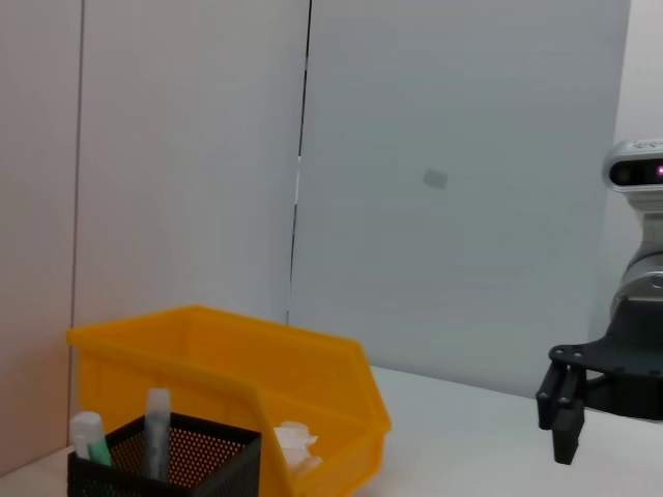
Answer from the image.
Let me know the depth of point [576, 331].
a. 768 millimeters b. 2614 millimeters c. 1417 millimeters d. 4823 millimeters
a
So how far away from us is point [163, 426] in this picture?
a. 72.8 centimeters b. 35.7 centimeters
b
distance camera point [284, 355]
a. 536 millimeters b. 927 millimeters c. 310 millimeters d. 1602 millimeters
a
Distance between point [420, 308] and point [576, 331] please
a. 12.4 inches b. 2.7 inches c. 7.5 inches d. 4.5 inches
c
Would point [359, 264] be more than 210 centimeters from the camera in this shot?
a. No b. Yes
a
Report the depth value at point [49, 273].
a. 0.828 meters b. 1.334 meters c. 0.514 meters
c
